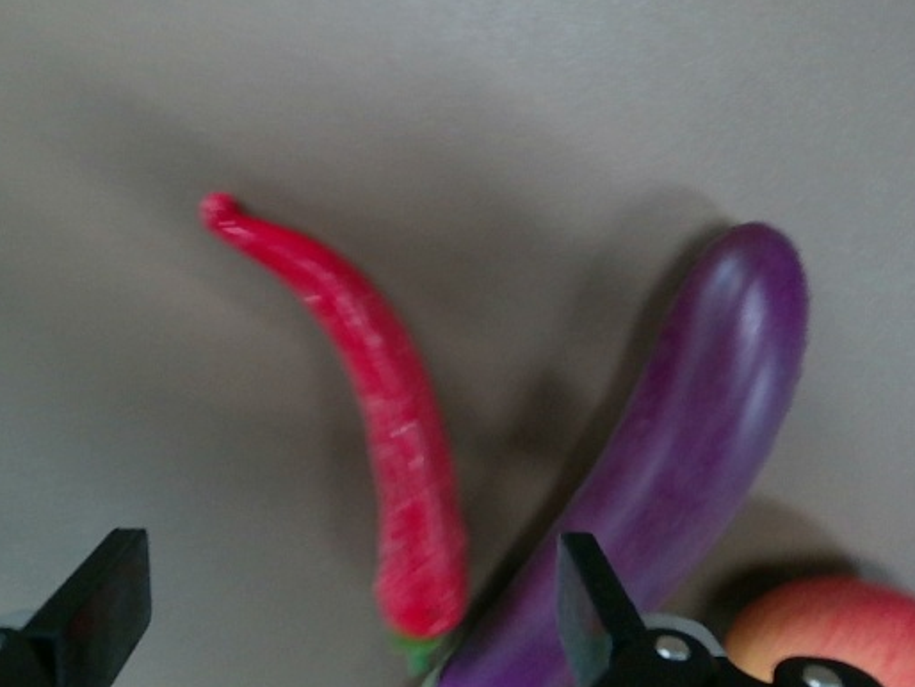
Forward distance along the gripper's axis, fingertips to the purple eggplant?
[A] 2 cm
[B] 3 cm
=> [B]
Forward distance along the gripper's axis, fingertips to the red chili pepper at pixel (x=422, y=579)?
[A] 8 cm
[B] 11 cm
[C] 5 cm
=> [C]
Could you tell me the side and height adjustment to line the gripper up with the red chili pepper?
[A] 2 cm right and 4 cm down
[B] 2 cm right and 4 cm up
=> [A]
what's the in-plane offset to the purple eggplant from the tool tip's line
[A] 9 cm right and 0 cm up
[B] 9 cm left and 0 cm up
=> [A]
